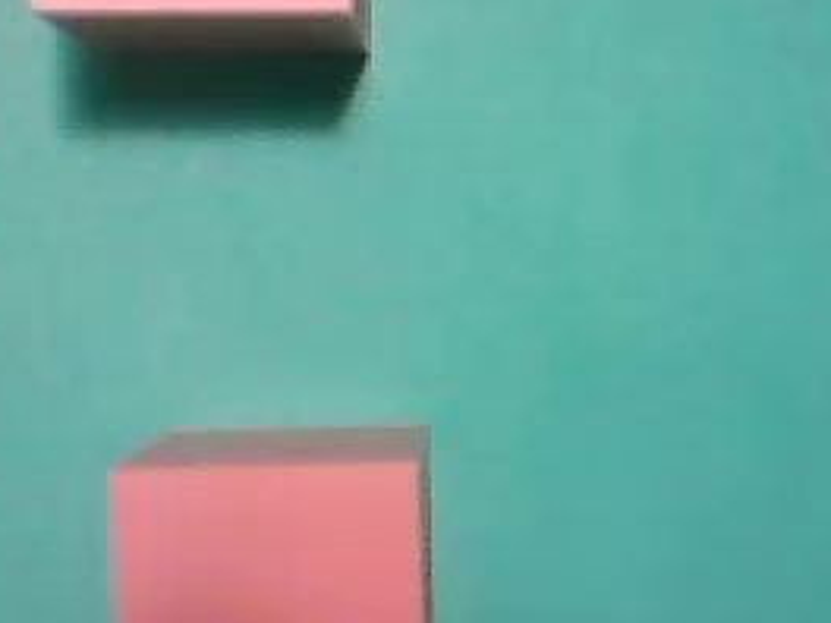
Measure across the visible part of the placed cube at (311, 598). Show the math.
Actual size ≈ 3.0 cm
Opposite edges: (116, 602), (428, 596)
Size in the image = √((428 − 116)² + (602 − 596)²) = 312 px
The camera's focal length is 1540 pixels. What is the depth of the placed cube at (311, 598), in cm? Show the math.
Depth = focal length × actual size / size in the image = 1540 × 3.0 / 312 = 14.8 cm
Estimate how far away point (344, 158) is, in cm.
17.7
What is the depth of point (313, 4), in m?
0.144
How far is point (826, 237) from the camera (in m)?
0.182
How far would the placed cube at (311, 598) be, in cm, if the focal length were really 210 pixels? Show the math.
Depth = focal length × actual size / size in the image = 210 × 3.0 / 312 = 2.0 cm
